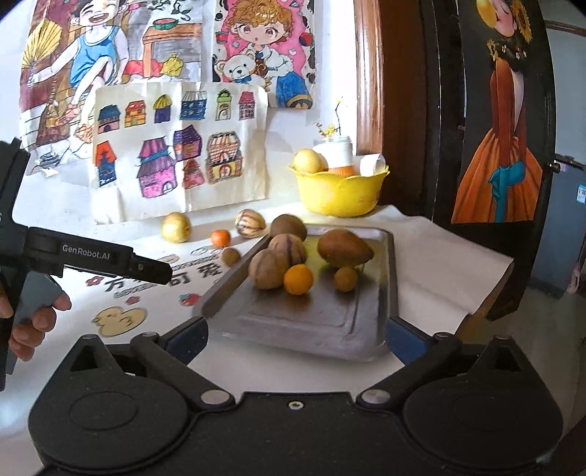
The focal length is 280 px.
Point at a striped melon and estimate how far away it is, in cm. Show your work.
Location: (249, 223)
Opposite edges: (251, 209), (251, 238)
Apparent span = 238 - 209 = 29 px
Actual span ≈ 5.0 cm
Depth = focal length · actual span / apparent span = 280 · 5.0 / 29 = 48.3 cm
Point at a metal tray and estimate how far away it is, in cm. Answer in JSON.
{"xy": [315, 315], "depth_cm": 27.5}
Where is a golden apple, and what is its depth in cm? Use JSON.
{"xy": [176, 227], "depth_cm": 42.6}
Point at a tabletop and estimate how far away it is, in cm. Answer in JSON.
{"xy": [432, 256], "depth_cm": 39.2}
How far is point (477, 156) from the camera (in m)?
0.709
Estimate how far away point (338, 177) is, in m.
0.476
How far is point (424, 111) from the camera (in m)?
0.635
